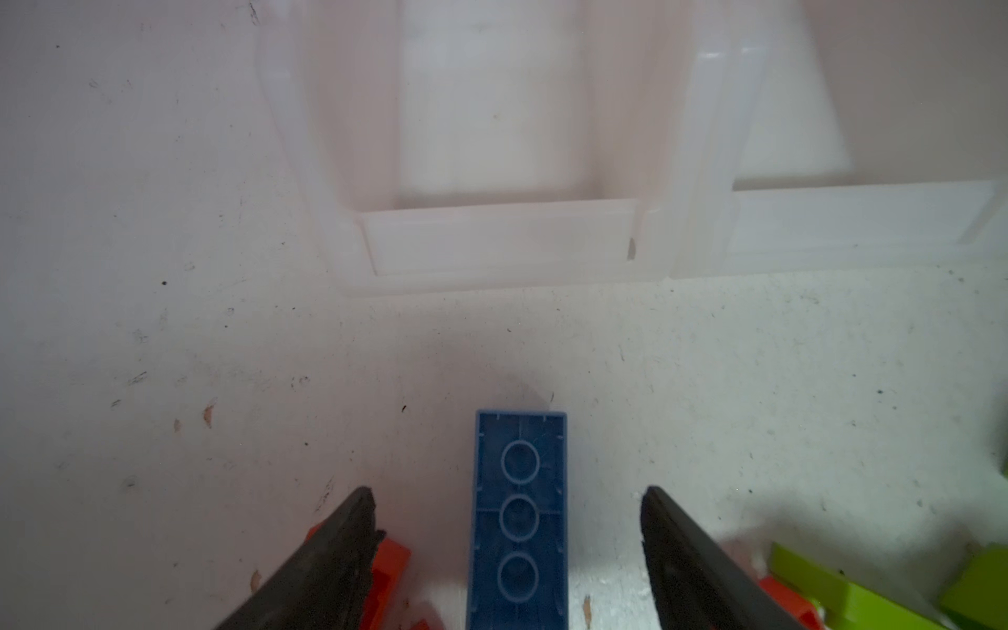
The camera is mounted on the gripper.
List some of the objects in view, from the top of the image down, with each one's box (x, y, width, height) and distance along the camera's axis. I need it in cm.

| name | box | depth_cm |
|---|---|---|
| blue toy brick | [467, 411, 101, 219] | 11.5 |
| red toy brick | [306, 523, 121, 107] | 12.0 |
| green toy brick | [769, 543, 175, 87] | 10.6 |
| red toy brick | [759, 576, 66, 54] | 11.2 |

